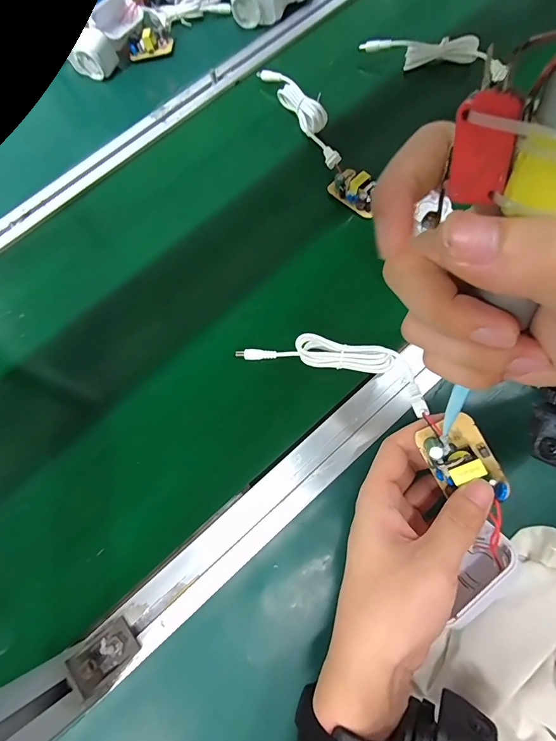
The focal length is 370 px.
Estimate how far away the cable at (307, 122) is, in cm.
42.9
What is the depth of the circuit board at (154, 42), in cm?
51.4
